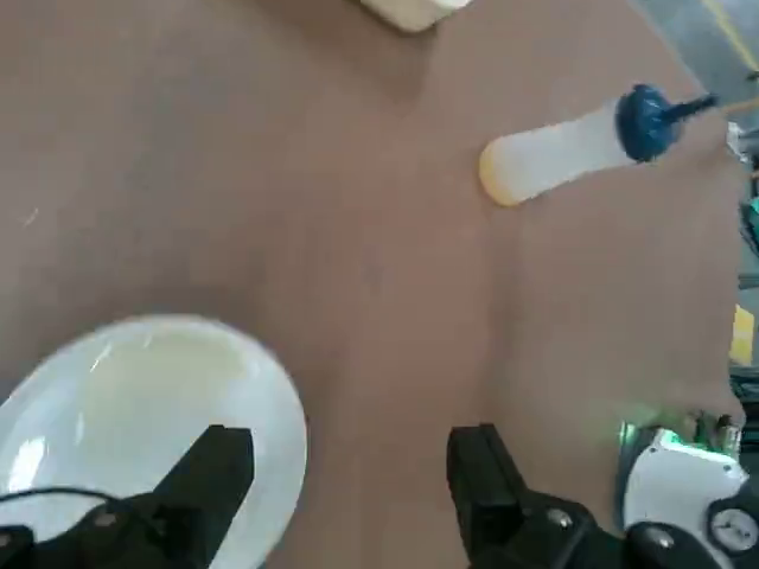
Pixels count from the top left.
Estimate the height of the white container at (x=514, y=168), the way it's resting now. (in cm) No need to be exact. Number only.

13

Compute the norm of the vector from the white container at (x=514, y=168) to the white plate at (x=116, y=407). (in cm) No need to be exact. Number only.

39

